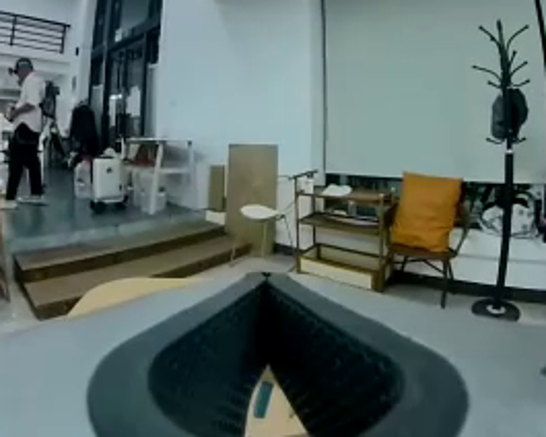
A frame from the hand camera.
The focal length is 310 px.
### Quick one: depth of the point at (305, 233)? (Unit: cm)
roughly 277.9 cm

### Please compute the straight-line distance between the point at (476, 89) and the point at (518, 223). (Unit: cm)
roughly 98.2 cm

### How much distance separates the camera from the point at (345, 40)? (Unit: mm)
roughly 2381 mm

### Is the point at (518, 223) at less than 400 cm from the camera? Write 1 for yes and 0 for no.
1

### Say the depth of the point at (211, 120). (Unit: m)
roughly 3.276 m

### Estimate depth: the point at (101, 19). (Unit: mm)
roughly 4338 mm

